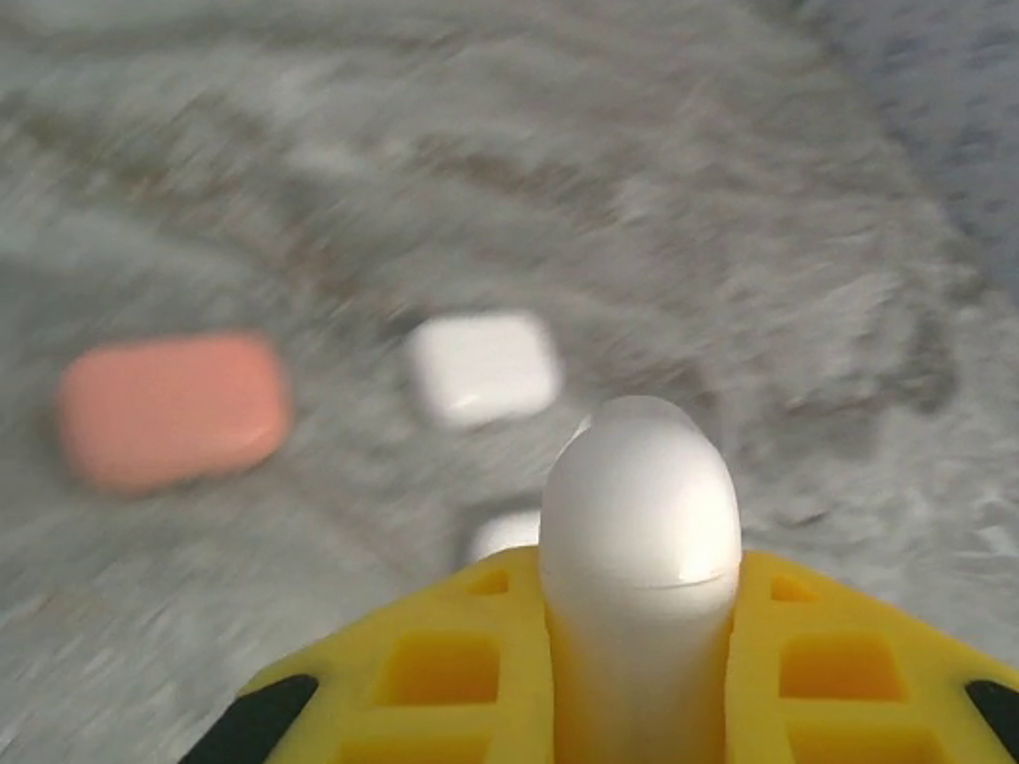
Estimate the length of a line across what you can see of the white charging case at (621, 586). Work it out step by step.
True span ≈ 1.8 cm
Edges: (543, 586), (738, 586)
Span in pixels = 738 - 543 = 195 px
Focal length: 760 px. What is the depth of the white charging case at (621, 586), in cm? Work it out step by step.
Depth = focal length · true span / span in pixels = 760 · 1.8 / 195 = 7.0 cm
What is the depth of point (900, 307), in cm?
53.2
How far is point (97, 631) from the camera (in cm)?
20.3
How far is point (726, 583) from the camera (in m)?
0.07
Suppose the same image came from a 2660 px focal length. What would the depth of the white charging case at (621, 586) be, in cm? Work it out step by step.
Depth = focal length · true span / span in pixels = 2660 · 1.8 / 195 = 24.6 cm
